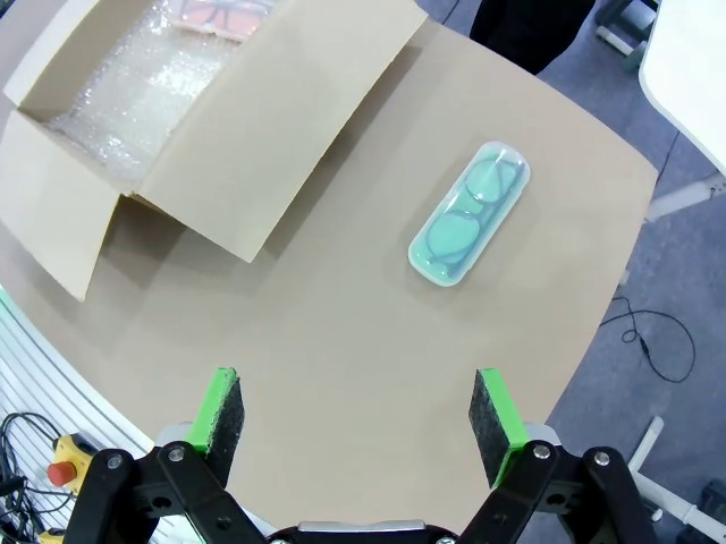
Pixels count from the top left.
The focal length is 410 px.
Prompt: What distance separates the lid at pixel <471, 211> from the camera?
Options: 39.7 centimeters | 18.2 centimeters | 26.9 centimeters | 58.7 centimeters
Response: 39.7 centimeters

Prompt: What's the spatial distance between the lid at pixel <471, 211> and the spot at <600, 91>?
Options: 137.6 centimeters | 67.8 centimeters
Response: 137.6 centimeters

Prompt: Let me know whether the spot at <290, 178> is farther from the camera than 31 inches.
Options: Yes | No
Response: No

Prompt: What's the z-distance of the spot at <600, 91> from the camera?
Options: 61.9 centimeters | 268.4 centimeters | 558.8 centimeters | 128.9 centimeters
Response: 128.9 centimeters

